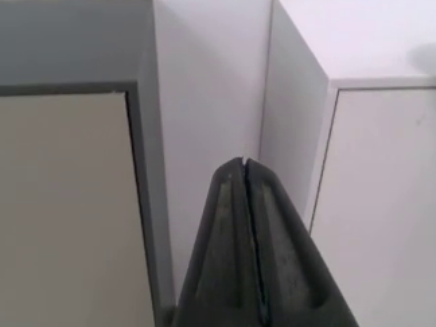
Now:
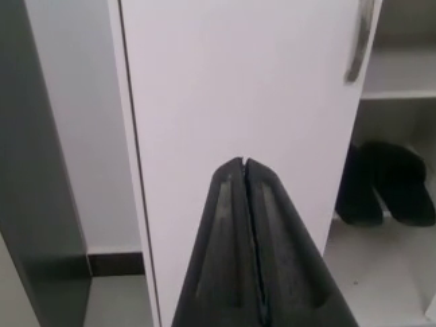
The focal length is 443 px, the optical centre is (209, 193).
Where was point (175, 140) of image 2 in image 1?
[342, 248]
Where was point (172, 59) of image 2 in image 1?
[361, 187]
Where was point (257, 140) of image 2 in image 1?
[417, 248]
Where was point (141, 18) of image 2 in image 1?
[344, 155]
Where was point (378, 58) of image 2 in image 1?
out of view
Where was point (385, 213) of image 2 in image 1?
out of view
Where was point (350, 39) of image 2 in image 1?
out of view
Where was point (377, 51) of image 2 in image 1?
out of view
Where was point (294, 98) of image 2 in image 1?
out of view
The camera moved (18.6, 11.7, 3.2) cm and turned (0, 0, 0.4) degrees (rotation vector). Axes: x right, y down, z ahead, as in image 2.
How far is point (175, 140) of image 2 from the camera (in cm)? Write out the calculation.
Same point in image 1: (342, 248)
Lens distortion: small
Without the rotation = (342, 248) rotated by (0, 0, -0.4) degrees = (342, 247)
Parallax in x = 342 - 175 = 167 px
Pixels from centre = 342 - 209 = 133 px
Depth = (focal length * move right - pixels from centre * move ahead) / parallax = (443 * 18.6 - 133 * 3.2) / 167 = (8239.8 - 425.6) / 167 = 7814.2 / 167 = 46.8 cm
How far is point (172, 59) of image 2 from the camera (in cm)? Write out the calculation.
Same point in image 1: (361, 187)
Lens distortion: small
Without the rotation = (361, 187) rotated by (0, 0, -0.4) degrees = (361, 186)
Parallax in x = 361 - 172 = 189 px
Pixels from centre = 361 - 209 = 152 px
Depth = (focal length * move right - pixels from centre * move ahead) / parallax = (443 * 18.6 - 152 * 3.2) / 189 = (8239.8 - 486.4) / 189 = 7753.4 / 189 = 41.0 cm
